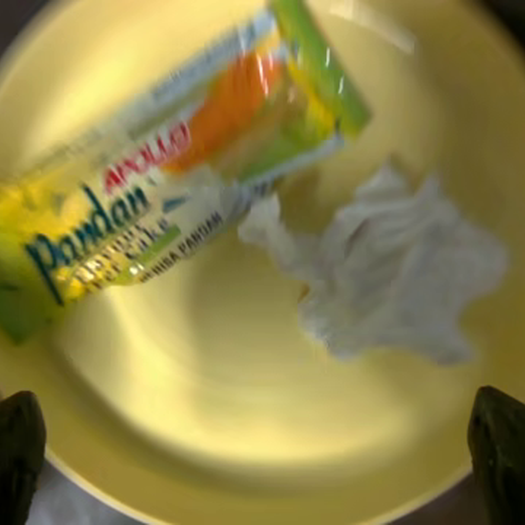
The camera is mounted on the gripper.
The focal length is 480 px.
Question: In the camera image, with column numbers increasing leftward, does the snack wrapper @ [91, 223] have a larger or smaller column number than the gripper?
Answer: Larger

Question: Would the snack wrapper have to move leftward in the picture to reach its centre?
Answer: No

